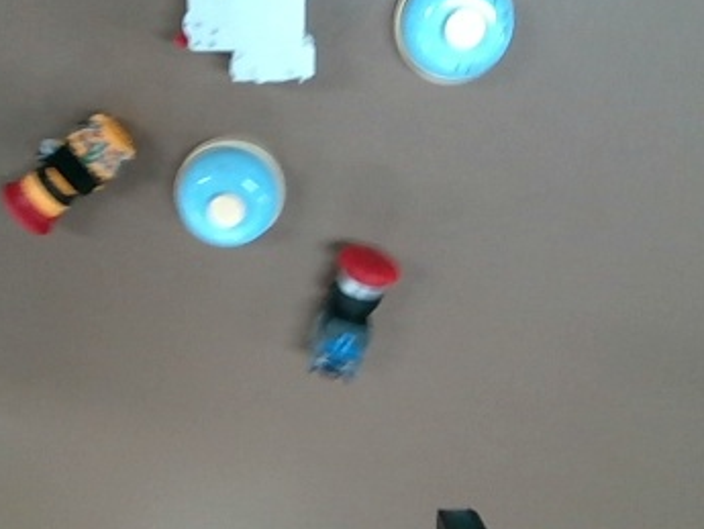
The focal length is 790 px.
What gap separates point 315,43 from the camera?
17.56 inches

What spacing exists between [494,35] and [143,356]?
294mm

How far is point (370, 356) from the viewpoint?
0.53 m

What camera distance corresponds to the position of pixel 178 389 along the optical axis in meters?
0.53

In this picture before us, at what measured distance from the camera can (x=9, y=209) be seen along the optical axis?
46.9cm

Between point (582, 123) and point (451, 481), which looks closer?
point (582, 123)

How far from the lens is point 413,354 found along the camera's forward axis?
527mm

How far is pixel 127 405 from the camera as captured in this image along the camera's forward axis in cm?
52.9

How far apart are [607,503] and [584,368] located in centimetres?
11.2

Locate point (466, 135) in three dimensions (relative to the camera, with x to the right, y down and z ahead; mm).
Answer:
(66, -76, 473)

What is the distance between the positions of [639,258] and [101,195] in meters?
0.34

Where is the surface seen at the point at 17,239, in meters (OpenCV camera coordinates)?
(-0.211, -0.015, 0.477)

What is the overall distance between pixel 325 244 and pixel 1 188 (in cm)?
20.4

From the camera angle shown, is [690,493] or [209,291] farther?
[690,493]

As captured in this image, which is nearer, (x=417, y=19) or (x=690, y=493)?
(x=417, y=19)

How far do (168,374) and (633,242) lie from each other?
0.31 m

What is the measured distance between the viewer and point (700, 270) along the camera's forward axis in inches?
20.35

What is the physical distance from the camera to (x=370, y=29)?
44.6cm

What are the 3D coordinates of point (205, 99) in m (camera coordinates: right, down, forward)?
(-0.086, -0.097, 0.453)

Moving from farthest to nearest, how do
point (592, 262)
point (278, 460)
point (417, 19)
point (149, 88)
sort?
point (278, 460) > point (592, 262) > point (149, 88) > point (417, 19)

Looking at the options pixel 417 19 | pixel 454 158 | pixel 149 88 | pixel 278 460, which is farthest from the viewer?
pixel 278 460

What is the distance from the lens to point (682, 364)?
1.779 feet

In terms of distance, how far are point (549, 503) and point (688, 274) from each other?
0.19 metres
